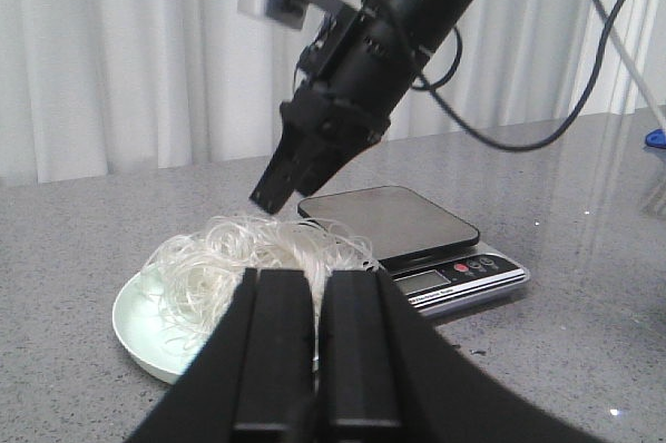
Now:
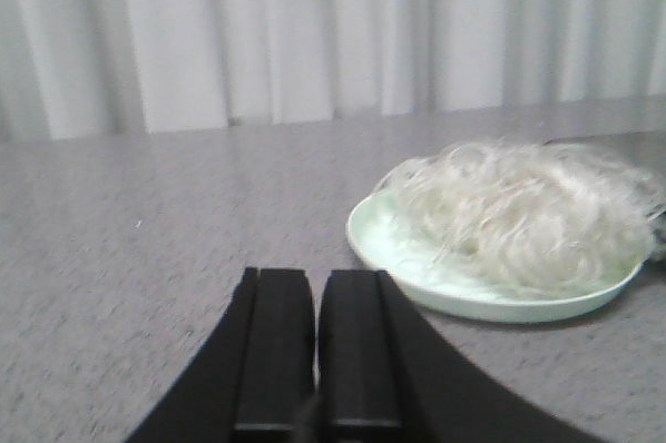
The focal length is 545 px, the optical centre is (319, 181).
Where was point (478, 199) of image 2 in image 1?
[233, 275]
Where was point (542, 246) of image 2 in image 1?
hidden
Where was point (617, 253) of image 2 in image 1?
hidden
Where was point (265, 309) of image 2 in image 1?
on the gripper
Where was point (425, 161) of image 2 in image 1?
[190, 238]
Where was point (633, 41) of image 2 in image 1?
hidden
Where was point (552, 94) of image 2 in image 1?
hidden
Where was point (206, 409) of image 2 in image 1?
on the gripper
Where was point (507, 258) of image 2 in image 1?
hidden
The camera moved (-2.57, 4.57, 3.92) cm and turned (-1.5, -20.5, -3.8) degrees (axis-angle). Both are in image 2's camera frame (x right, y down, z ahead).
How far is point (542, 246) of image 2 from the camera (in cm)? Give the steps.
Same point in image 1: hidden, so can't triangulate
Depth ≈ 29.6 cm
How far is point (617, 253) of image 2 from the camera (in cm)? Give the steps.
Same point in image 1: hidden, so can't triangulate
Depth ≈ 31.1 cm
